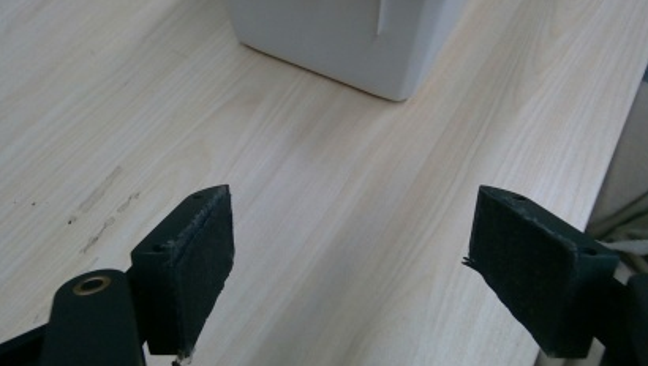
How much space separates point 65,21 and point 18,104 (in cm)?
9.6

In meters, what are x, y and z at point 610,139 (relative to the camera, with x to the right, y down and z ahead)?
(0.202, -0.031, 0.241)

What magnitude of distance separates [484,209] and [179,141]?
22.7 cm

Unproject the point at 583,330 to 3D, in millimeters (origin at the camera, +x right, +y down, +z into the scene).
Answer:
(52, 29, 68)

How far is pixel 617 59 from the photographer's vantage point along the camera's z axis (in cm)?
26.8

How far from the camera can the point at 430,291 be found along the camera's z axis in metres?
0.21

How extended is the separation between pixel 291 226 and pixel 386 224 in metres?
0.06

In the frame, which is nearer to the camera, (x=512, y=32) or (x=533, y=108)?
(x=533, y=108)

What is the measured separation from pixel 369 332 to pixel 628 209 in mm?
317

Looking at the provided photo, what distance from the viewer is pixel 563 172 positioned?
0.760ft

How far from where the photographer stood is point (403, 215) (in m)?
0.23

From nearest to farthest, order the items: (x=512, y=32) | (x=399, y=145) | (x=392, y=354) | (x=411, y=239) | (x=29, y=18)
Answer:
(x=392, y=354) → (x=411, y=239) → (x=399, y=145) → (x=512, y=32) → (x=29, y=18)

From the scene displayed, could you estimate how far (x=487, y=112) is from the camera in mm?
253

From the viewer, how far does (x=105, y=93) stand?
0.912ft

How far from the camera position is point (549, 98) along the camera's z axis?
25.6 cm

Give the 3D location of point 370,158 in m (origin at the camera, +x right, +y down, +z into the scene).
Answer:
(0.033, -0.017, 0.242)

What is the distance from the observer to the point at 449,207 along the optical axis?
225mm

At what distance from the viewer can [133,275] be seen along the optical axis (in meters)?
0.07

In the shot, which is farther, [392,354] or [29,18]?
[29,18]

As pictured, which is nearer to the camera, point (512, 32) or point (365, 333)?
point (365, 333)

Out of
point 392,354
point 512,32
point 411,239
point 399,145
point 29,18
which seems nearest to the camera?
point 392,354

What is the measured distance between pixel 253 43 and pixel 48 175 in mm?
183

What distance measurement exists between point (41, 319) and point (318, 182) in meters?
0.19
